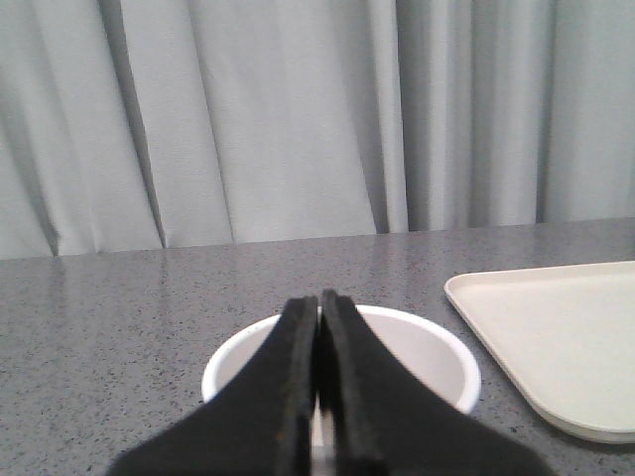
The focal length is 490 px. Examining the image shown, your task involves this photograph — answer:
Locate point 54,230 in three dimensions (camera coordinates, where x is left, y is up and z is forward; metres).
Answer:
(0.345, -0.019, 0.640)

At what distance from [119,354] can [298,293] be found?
0.17 m

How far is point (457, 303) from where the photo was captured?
392mm

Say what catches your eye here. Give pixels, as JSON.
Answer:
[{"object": "mug", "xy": [437, 359]}]

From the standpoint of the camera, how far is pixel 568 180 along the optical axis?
2.195 ft

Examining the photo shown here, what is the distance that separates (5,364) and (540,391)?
376 millimetres

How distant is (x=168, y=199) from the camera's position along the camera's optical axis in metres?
0.62

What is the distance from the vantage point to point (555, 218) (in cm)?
69.0

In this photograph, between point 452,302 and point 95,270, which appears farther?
point 95,270

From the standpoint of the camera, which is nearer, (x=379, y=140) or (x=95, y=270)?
(x=95, y=270)

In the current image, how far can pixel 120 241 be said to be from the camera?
0.64 meters

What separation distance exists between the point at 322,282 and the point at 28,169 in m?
0.41

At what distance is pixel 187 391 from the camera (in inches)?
12.53

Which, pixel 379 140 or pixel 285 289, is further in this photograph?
pixel 379 140

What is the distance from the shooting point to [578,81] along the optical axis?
2.086 ft

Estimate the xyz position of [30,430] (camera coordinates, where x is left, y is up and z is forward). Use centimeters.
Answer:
(17.0, -12.7, 28.8)

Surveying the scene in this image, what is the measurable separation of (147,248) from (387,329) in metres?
0.47

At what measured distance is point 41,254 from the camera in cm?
64.0
